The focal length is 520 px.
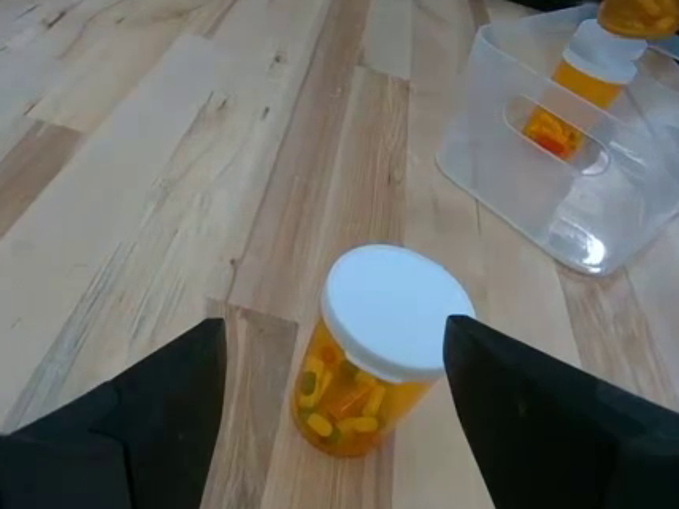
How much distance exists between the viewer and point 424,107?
0.391m

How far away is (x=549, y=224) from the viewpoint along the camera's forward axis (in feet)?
0.973

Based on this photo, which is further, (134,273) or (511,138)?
(511,138)

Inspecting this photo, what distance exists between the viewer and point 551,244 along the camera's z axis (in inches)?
11.91

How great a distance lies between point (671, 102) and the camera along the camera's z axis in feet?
1.761

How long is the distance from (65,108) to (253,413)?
209 millimetres

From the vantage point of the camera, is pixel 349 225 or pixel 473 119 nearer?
pixel 349 225

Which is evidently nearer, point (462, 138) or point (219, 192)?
point (219, 192)

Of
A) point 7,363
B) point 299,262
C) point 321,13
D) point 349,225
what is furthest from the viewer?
point 321,13

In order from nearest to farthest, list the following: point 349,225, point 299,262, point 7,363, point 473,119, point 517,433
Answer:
point 517,433 → point 7,363 → point 299,262 → point 349,225 → point 473,119

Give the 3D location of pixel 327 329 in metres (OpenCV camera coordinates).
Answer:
(-0.004, 0.022, 0.154)

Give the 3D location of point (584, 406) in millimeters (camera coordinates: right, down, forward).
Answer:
(31, 19, 68)

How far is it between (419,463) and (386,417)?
4.5 centimetres

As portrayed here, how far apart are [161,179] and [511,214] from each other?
200 millimetres

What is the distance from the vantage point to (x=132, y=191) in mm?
251

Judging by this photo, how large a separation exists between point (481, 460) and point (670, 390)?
214mm

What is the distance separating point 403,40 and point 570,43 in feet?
0.545

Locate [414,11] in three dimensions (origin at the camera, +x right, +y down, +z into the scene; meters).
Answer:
(0.076, -0.248, 0.530)

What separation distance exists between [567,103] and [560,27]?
0.133 m

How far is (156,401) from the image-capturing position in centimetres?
6.8

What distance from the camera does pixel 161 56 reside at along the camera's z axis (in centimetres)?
34.5

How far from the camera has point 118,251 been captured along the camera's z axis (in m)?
0.223

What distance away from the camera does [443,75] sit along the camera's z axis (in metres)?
0.439
